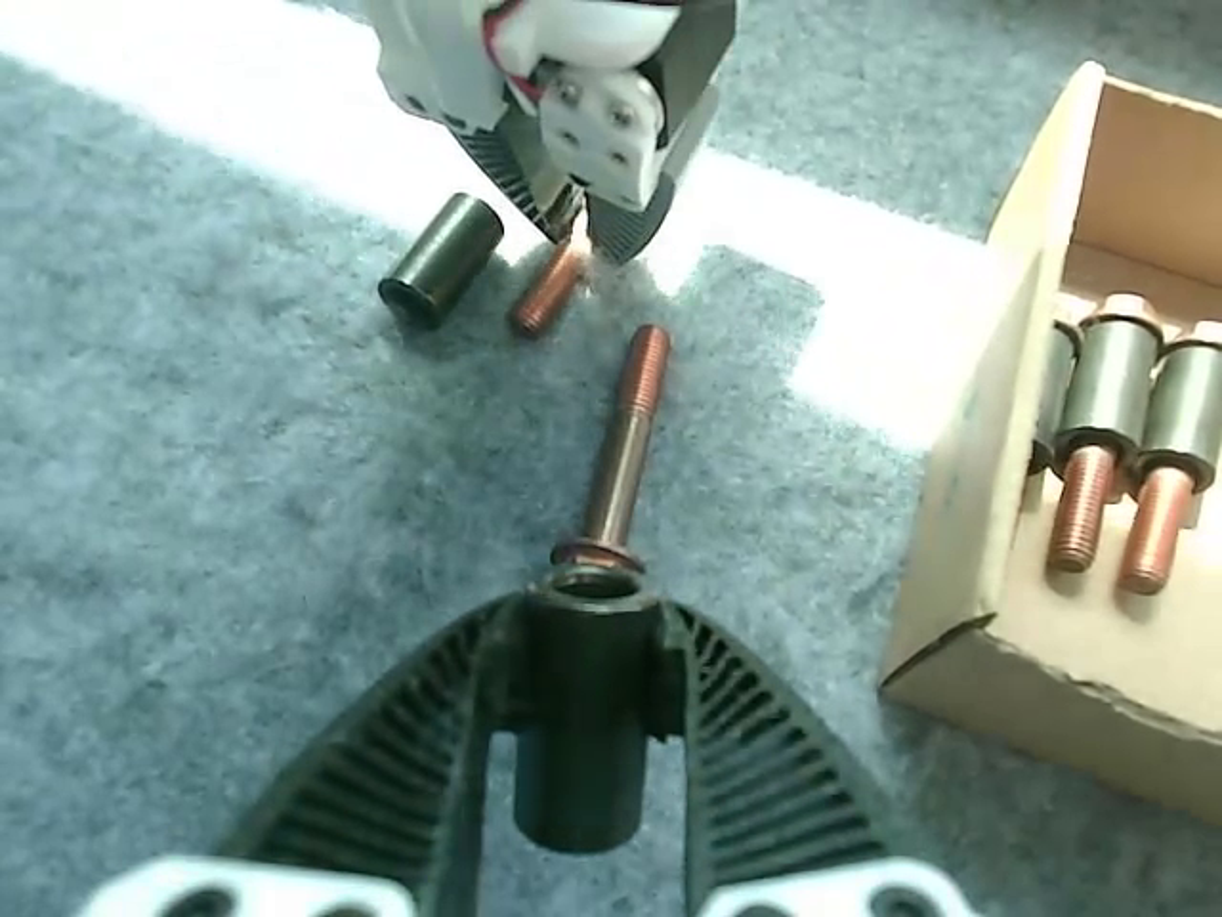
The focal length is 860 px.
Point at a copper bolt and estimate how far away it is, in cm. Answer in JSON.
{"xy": [1093, 463], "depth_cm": 19.8}
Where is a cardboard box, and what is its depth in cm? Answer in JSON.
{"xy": [1093, 707], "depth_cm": 14.1}
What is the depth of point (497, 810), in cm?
16.5
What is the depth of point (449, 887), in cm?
8.0
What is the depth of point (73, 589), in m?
0.180
